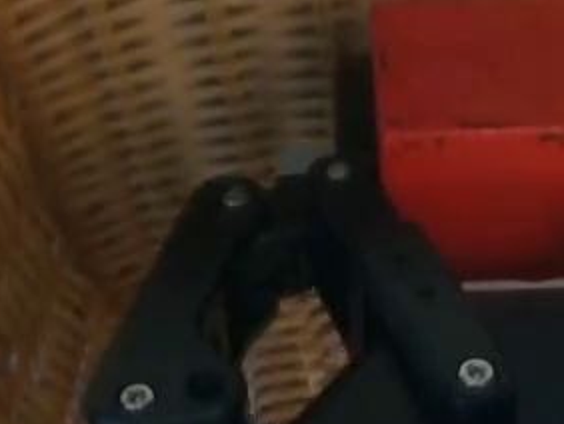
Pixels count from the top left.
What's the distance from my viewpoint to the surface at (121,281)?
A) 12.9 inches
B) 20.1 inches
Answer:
A) 12.9 inches
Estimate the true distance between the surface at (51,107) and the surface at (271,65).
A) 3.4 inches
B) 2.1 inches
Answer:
B) 2.1 inches
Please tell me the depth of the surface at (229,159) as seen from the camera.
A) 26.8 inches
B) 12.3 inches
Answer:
B) 12.3 inches
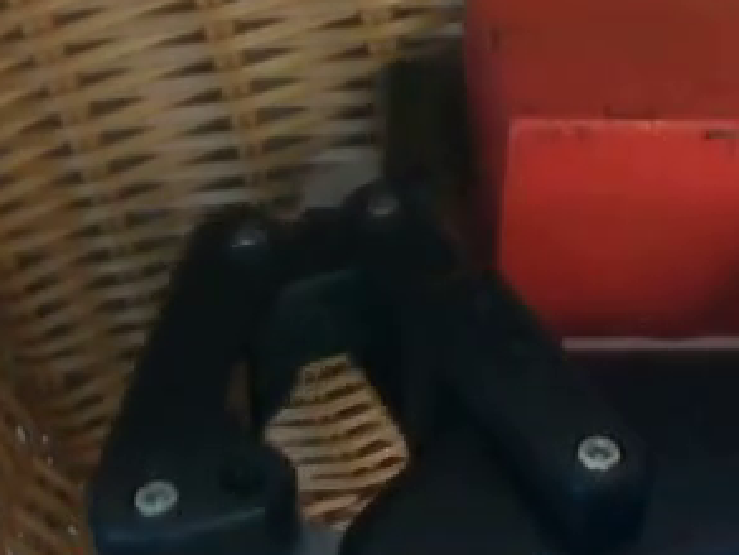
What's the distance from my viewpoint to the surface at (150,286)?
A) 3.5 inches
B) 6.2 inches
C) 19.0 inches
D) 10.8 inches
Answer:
D) 10.8 inches
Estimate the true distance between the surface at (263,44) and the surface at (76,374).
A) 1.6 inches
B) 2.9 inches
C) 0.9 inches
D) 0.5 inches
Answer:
B) 2.9 inches
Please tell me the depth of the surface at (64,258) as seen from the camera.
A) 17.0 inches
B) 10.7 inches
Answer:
B) 10.7 inches
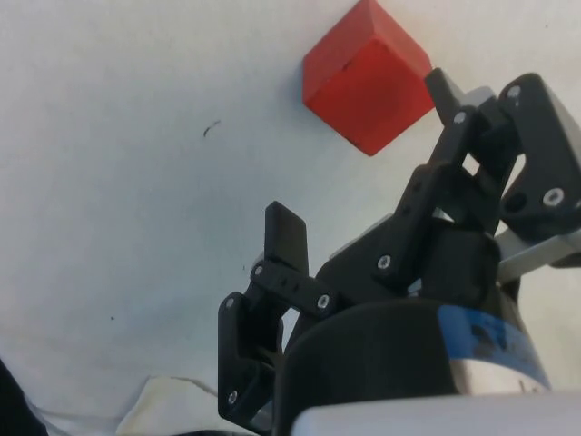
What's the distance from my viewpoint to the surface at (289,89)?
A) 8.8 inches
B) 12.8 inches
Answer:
B) 12.8 inches
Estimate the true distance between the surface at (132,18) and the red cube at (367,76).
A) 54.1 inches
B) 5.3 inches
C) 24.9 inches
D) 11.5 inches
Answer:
B) 5.3 inches
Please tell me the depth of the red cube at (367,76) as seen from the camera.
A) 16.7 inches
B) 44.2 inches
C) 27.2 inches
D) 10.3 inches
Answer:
D) 10.3 inches
